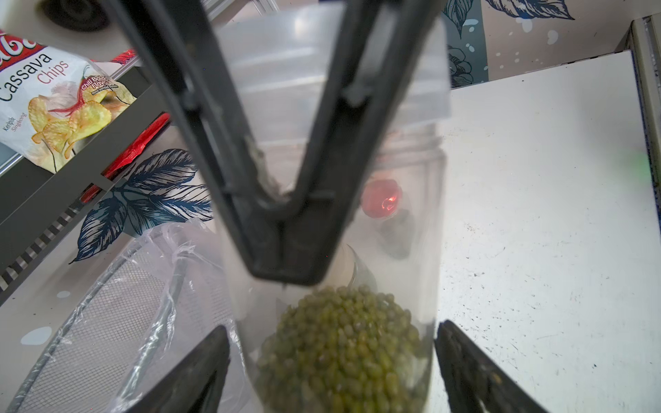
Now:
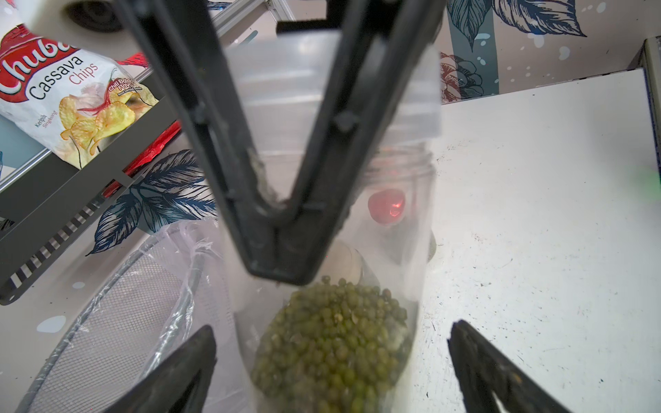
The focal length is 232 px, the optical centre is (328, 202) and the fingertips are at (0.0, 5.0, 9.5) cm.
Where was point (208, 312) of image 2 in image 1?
[192, 319]
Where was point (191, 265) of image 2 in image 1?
[173, 270]
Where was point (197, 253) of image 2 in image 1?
[179, 258]
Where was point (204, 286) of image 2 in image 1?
[187, 293]
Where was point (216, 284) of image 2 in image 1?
[200, 290]
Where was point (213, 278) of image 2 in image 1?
[197, 283]
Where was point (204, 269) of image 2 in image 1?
[187, 275]
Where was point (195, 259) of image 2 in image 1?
[176, 264]
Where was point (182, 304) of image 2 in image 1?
[163, 313]
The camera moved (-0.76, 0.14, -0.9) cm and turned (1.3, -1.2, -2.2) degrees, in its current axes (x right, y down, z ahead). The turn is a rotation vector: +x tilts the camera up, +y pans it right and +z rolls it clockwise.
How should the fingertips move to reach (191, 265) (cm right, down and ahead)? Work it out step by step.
Same point in image 1: (173, 270)
Lens distortion: small
Corrected for the turn = (173, 270) rotated by (-1.3, 1.2, 2.2) degrees = (176, 269)
Disparity in x = 176 - 191 = -15 px
Pixels from centre = 176 - 328 = -152 px
Depth = (focal length · move right - pixels from centre · move ahead) / disparity = (232 · (-0.76) - (-152) · (-0.9)) / (-15) = (-176.32 - 136.8) / (-15) = -313.12 / (-15) = 20.9 cm
Right of the camera ≈ -12.4 cm
Down from the camera ≈ 5.3 cm
From the fingertips = (right, down, depth) - fingertips = (-12.4, 5.3, 20.9) - (0.0, 5.0, 9.5) = (-12.4, 0.3, 11.4) cm
Between the fingers? no
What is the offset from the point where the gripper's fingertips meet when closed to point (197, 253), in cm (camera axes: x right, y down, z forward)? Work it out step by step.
Same point in image 1: (179, 258)
Lens distortion: small
Corrected for the turn = (179, 258) rotated by (-1.3, 1.2, 2.2) degrees = (183, 257)
Disparity in x = 183 - 197 = -14 px
Pixels from centre = 183 - 328 = -145 px
Depth = (focal length · move right - pixels from centre · move ahead) / disparity = (232 · (-0.76) - (-145) · (-0.9)) / (-14) = (-176.32 - 130.5) / (-14) = -306.82 / (-14) = 21.9 cm
Right of the camera ≈ -12.4 cm
Down from the camera ≈ 4.6 cm
From the fingertips = (right, down, depth) - fingertips = (-12.4, 4.6, 21.9) - (0.0, 5.0, 9.5) = (-12.4, -0.4, 12.4) cm
Between the fingers? no
